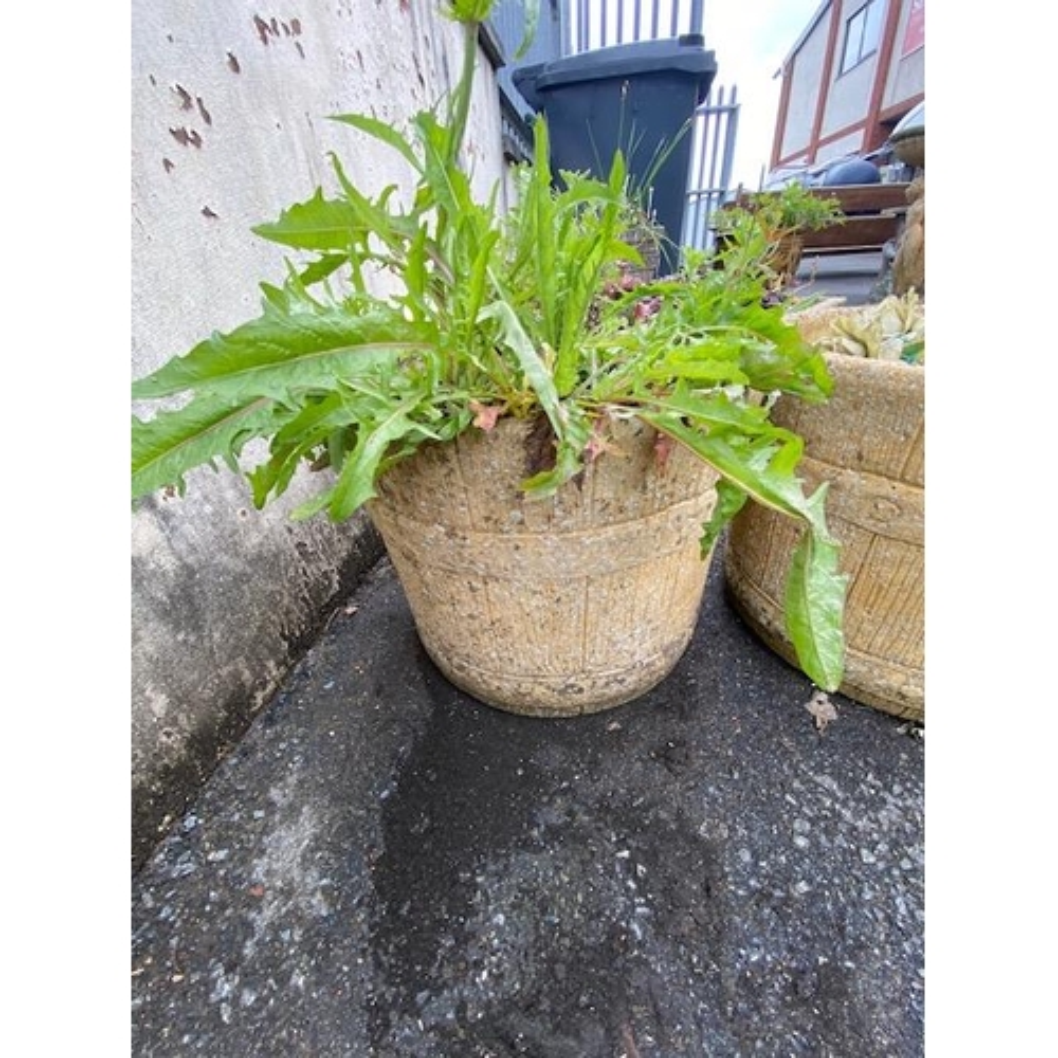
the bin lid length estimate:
0.61 m
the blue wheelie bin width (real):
0.57 m
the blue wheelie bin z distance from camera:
2.09 m
